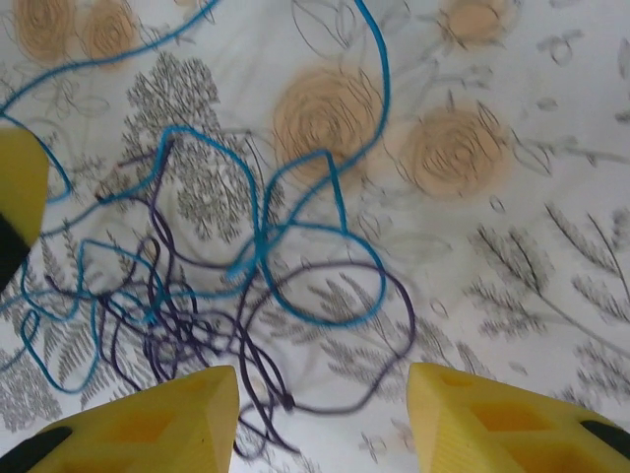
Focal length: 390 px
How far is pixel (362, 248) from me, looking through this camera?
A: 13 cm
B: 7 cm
A
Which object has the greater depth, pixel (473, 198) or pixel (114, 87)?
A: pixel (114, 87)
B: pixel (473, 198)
A
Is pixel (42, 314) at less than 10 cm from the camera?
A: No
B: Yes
A
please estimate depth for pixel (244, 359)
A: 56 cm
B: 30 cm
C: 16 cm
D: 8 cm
C
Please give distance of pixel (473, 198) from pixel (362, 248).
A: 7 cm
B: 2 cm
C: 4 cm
C
